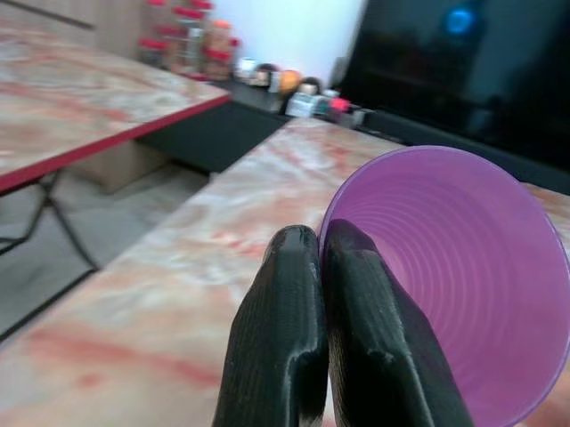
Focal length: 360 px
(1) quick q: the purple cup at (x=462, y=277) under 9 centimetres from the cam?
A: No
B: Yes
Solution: A: No
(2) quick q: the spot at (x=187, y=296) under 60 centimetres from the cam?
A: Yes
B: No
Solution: A: Yes
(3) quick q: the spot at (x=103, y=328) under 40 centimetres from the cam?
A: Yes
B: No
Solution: A: Yes
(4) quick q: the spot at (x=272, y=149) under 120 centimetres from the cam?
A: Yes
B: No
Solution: A: Yes
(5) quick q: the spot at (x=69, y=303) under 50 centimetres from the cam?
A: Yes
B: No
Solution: A: Yes
